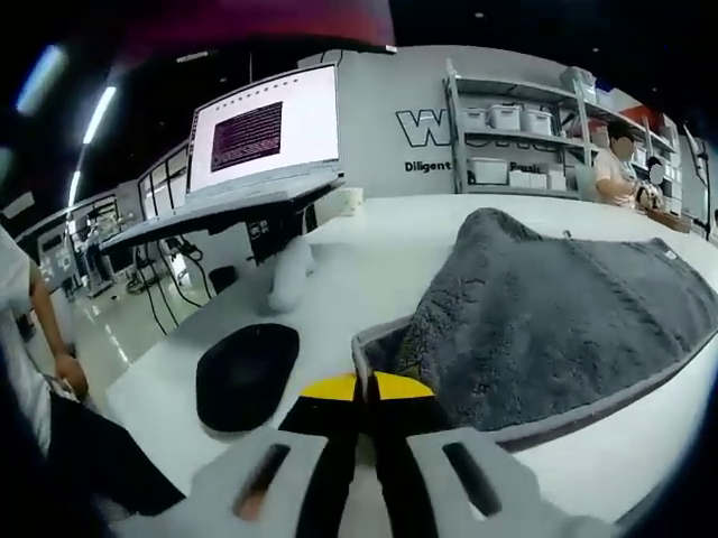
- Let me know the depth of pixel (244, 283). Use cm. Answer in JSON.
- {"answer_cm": 33}
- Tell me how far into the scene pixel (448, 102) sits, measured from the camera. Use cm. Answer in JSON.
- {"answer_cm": 234}
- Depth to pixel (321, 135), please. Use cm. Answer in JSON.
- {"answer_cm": 35}
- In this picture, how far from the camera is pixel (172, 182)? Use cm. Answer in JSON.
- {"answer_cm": 396}
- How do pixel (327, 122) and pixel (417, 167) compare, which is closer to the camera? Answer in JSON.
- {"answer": "pixel (327, 122)"}
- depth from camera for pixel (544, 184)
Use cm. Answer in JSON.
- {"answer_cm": 213}
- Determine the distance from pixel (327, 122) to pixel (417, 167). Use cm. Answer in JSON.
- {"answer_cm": 273}
